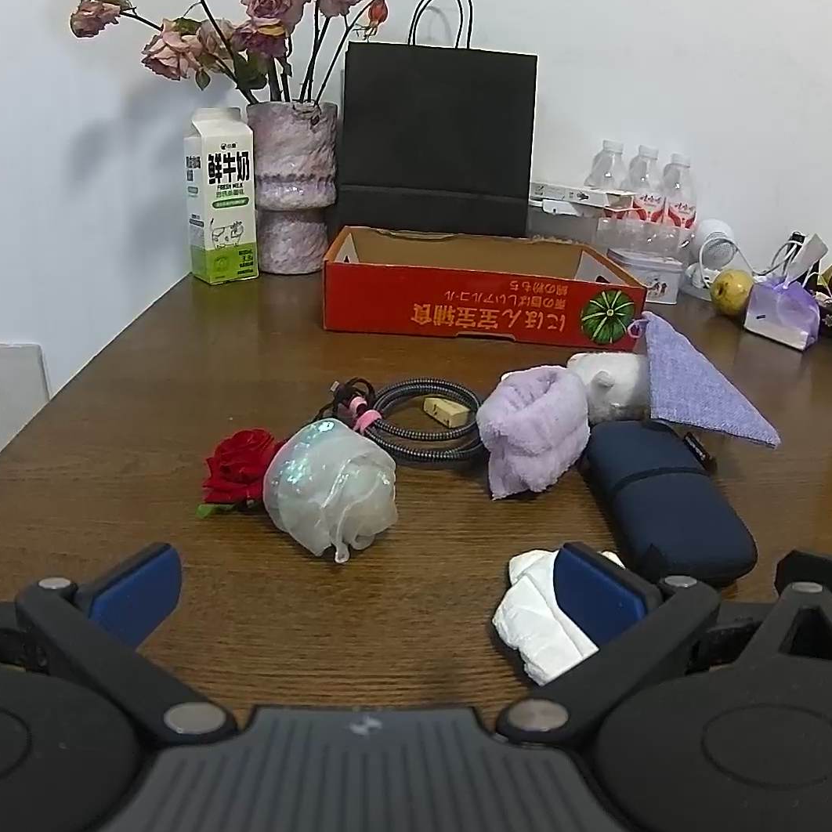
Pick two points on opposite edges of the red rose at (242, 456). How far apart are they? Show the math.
Actual size ≈ 4.3 cm
Opposite edges: (224, 504), (253, 429)
Size in pixels = √((253 − 224)² + (504 − 429)²) = 80 px
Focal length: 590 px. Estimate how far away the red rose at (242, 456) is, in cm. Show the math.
Depth = focal length × actual size ÷ size in pixels = 590 × 4.3 ÷ 80 = 31.7 cm
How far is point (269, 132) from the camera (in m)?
0.688
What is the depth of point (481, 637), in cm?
23.7
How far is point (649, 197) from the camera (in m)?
0.775
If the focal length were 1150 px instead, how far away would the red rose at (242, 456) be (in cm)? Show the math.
Depth = focal length × actual size ÷ size in pixels = 1150 × 4.3 ÷ 80 = 61.8 cm
